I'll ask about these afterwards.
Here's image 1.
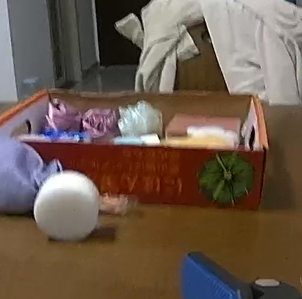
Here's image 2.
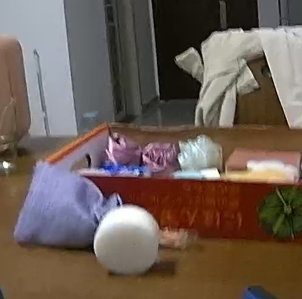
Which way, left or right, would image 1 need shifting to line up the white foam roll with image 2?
Right

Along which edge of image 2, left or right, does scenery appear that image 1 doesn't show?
Left

